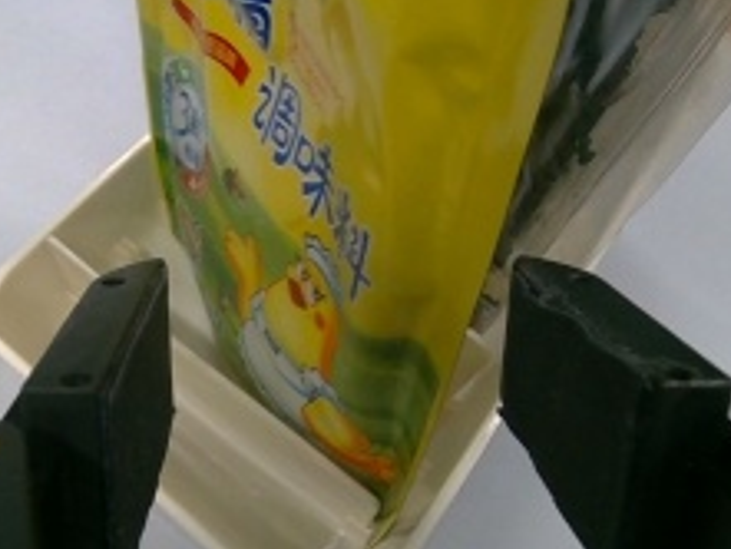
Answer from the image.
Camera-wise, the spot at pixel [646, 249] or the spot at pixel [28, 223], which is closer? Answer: the spot at pixel [28, 223]
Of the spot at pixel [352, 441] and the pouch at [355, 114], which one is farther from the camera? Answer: the spot at pixel [352, 441]
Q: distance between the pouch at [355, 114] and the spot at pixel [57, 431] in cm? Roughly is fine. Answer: 7 cm
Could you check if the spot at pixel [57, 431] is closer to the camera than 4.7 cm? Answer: no
